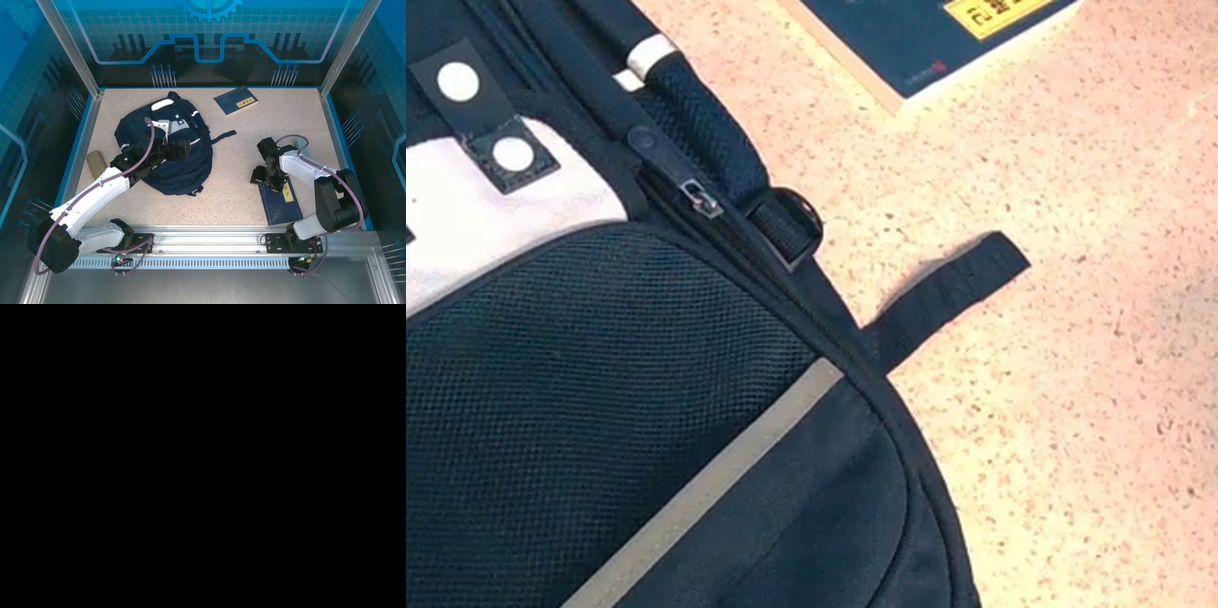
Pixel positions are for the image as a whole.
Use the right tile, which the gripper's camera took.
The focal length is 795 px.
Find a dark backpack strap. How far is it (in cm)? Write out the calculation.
Position in the image: (942, 291)
Endpoints: (924, 272), (958, 316)
Size in the image = sqrt((958 - 924)^2 + (316 - 272)^2) = 56 px
Actual size ≈ 2.6 cm
Distance from the camera = focal length * actual size / size in the image = 795 * 2.6 / 56 = 36.9 cm
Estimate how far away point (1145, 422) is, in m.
0.377
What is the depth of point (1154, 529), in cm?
35.2
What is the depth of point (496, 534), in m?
0.219
